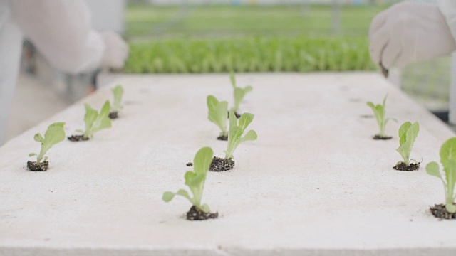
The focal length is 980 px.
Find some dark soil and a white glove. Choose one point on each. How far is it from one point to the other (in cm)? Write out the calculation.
Dark soil: pixel (199, 215), depth ~ 93.4 cm
White glove: pixel (114, 50), depth ~ 214.9 cm
Offset in the image plane ~ 33.8 cm
Depth offset = 214.9 - 93.4 = 121.5 cm
Distance = sqrt(offset in the image plane**2 + depth offset**2) = sqrt(33.8**2 + 121.5**2) = 126.1 cm
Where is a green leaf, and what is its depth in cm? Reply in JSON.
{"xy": [239, 132], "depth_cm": 109.4}
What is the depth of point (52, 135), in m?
1.111
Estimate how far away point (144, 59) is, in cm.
217.3
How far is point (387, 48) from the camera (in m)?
1.472
